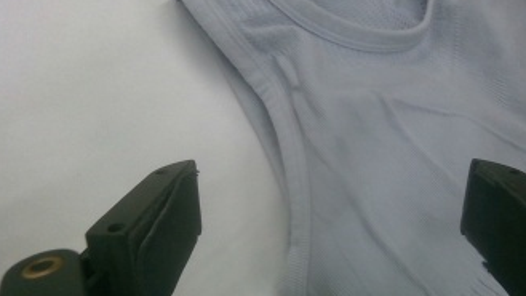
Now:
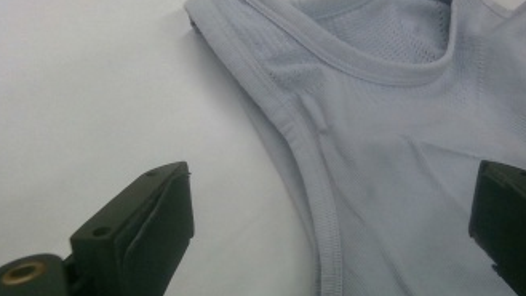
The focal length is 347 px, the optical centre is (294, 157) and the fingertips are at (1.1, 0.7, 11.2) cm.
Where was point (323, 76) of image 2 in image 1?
[298, 37]
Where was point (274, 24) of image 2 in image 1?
out of view
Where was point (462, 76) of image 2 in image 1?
[439, 44]
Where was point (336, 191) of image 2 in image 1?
[306, 141]
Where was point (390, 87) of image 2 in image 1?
[367, 53]
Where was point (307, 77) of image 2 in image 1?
[282, 38]
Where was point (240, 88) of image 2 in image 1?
[216, 49]
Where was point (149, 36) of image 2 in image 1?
[130, 3]
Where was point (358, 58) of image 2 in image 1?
[334, 22]
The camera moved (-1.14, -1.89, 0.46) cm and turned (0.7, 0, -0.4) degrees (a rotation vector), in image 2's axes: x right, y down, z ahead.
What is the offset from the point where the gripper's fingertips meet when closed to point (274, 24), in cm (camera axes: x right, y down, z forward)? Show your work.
In image 1: out of view, so can't triangulate
Estimated depth ≈ 20.4 cm
Right of the camera = (x − centre x) × depth / focal length = (274 − 294) × 20.4 / 347 = -1.2 cm
Down from the camera = (y − centre y) × depth / focal length = (24 − 157) × 20.4 / 347 = -7.8 cm
Offset = (right, down, depth) − fingertips = (-1.2, -7.8, 20.4) − (1.1, 0.7, 11.2) = (-2.3, -8.5, 9.2) cm
Is that point where the fingertips would close? no
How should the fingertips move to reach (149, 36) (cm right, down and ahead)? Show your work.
In image 1: (130, 3)
Lens distortion: small
Without the rotation = (130, 3) rotated by (-0.7, 0, 0.4) degrees = (132, 7)
Shift in y = 7 − 36 = -29 px
Pixels from centre = 7 − 157 = -150 px
Depth = (focal length × move down − pixels from centre × move ahead) / shift = (347 × (-1.89) − (-150) × 0.46) / (-29) = (-655.83 − (-69)) / (-29) = -586.83 / (-29) = 20.2 cm
Right of the camera = (x − centre x) × depth / focal length = (149 − 294) × 20.2 / 347 = -8.4 cm
Down from the camera = (y − centre y) × depth / focal length = (36 − 157) × 20.2 / 347 = -7.0 cm
Offset = (right, down, depth) − fingertips = (-8.4, -7.0, 20.2) − (1.1, 0.7, 11.2) = (-9.5, -7.7, 9.0) cm
Is that point where the fingertips would close? no
